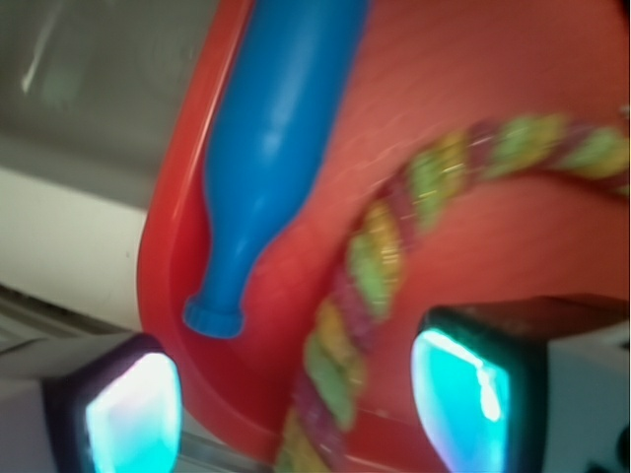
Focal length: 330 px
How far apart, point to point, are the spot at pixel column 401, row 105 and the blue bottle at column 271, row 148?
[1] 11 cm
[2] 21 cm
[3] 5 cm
3

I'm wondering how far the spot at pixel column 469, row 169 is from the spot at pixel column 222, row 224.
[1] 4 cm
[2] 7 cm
2

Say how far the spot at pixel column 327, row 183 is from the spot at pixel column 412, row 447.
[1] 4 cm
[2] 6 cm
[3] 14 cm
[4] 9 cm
4

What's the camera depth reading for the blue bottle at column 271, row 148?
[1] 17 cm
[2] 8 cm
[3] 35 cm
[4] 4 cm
2

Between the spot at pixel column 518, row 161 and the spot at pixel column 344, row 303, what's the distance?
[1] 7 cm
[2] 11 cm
1

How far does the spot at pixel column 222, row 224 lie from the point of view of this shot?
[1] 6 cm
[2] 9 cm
2

